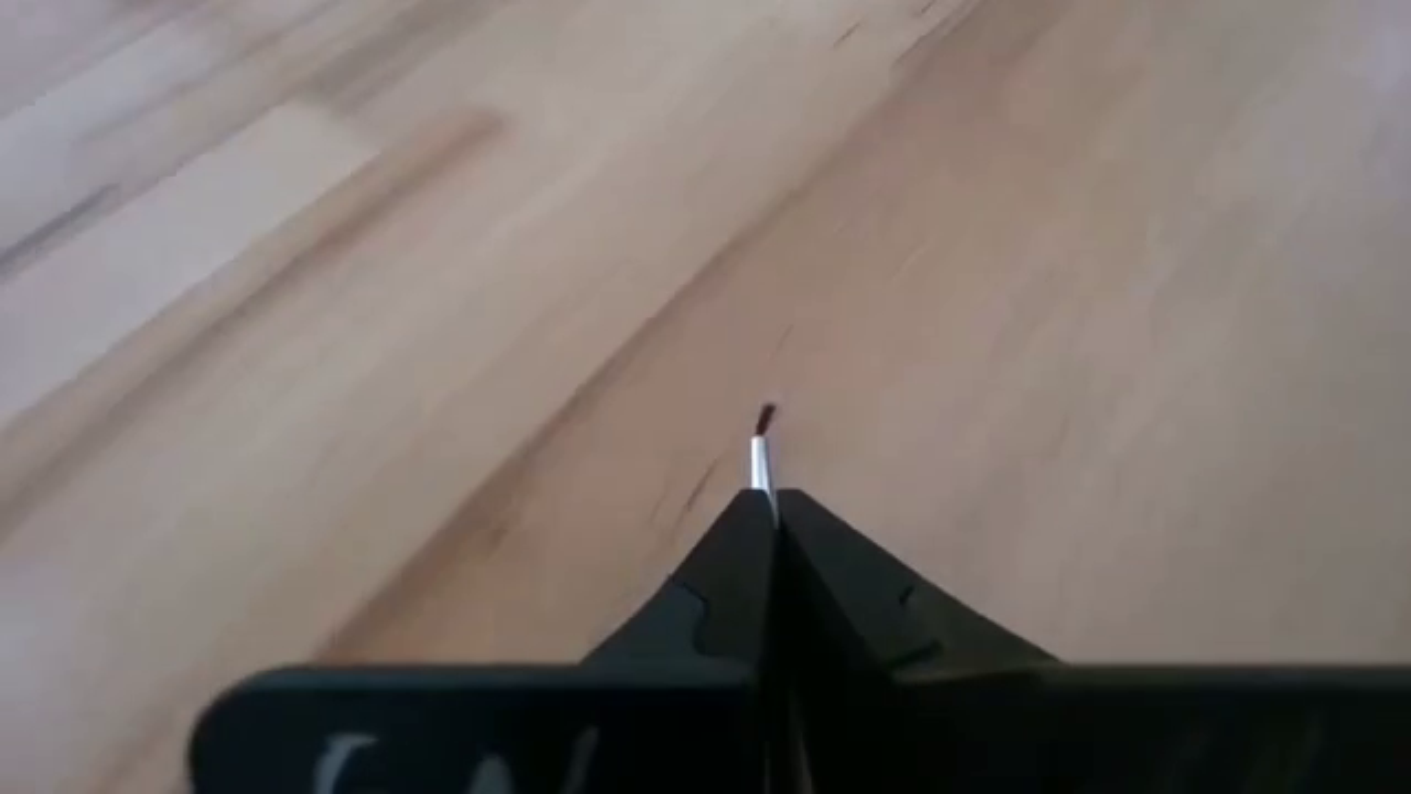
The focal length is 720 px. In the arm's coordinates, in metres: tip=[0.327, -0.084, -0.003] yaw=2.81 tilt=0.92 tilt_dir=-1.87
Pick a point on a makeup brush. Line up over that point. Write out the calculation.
Makeup brush: pixel (761, 451)
Spot straight below the gripper: (775, 555)
Gap right in the picture ≈ -0.002 m
Gap up in the picture ≈ 0.018 m
Picture right, in the arm's axes = (cos(yaw), sin(yaw)) = (cos(2.81), sin(2.81)) = (-0.946, 0.326)
Picture up, in the arm's axes = (-sin(yaw), cos(yaw)) = (-0.326, -0.946)
Move = gap right * picture right + gap up * picture up = -0.002 * (-0.946, 0.326) + 0.018 * (-0.326, -0.946) = (-0.004, -0.018) m
New position = tip + move = (0.327, -0.084) + (-0.004, -0.018) = (0.323, -0.102) m
Length of the move = sqrt((-0.004)^2 + (-0.018)^2) = 0.018 m
Already lined up (within 0.02 m)? 0.018 < 0.02, so yes
